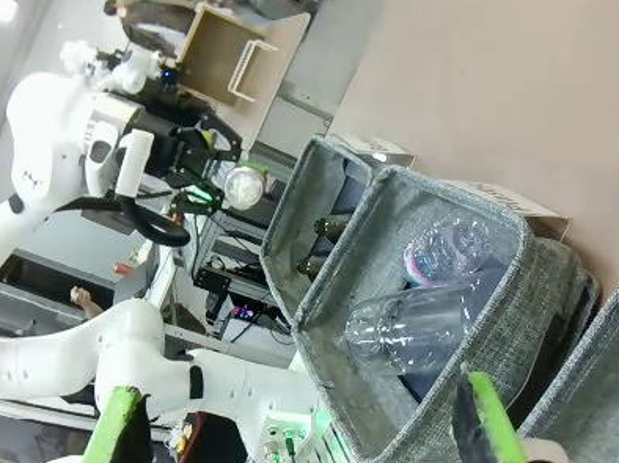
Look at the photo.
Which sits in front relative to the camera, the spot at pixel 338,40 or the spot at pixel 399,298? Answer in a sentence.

The spot at pixel 399,298 is in front.

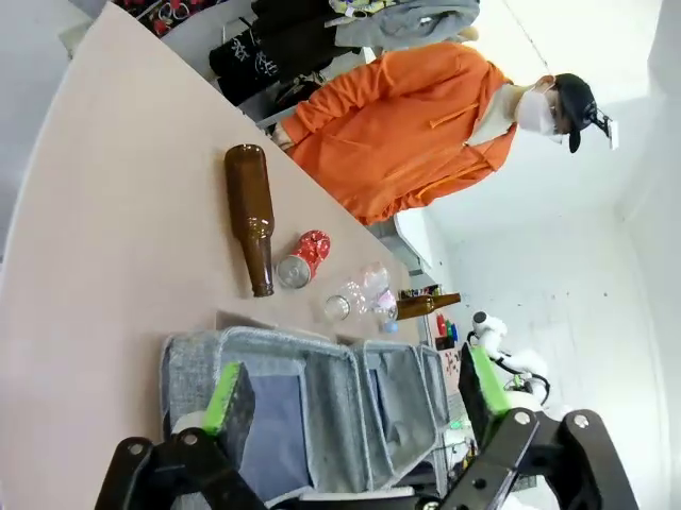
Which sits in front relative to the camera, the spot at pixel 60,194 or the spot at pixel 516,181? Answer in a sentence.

The spot at pixel 60,194 is in front.

